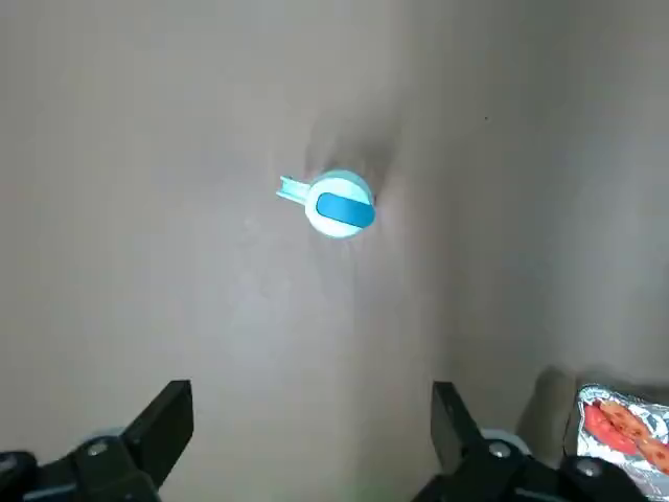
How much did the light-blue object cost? Can't tell from the photo
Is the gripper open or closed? Open
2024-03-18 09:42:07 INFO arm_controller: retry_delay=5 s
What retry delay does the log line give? The log line gives a retry delay of 5 s.
What's the depth of the light-blue cap seen at [337, 205] in this frame in millimetres? Digits only. 364
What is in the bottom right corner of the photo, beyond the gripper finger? A foil-covered item with red and orange pieces
